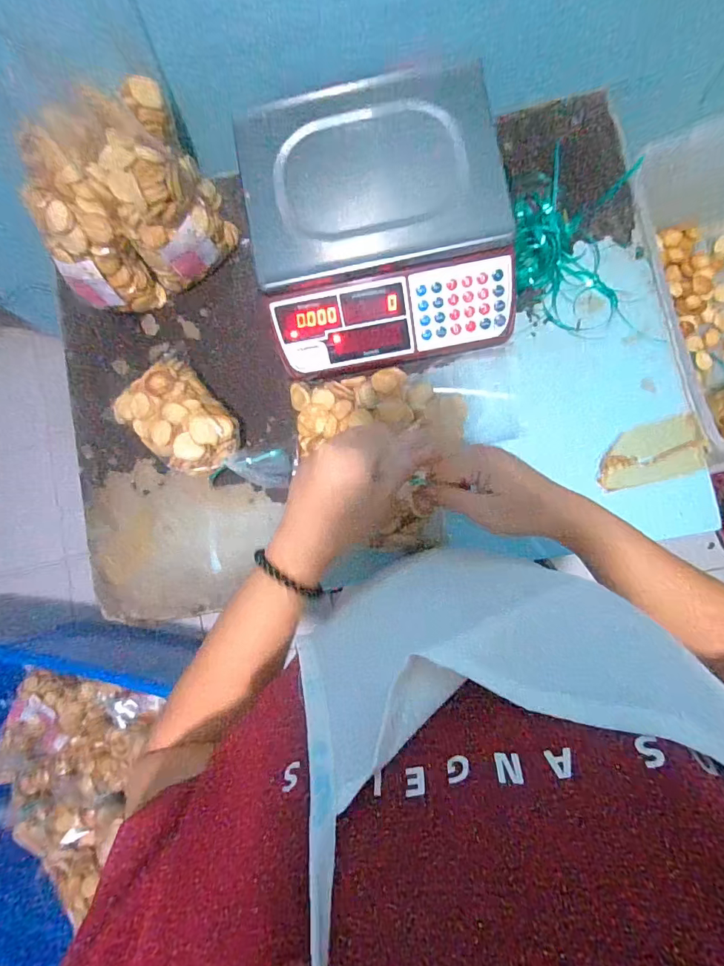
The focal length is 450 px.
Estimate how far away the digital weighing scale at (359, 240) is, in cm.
54.6
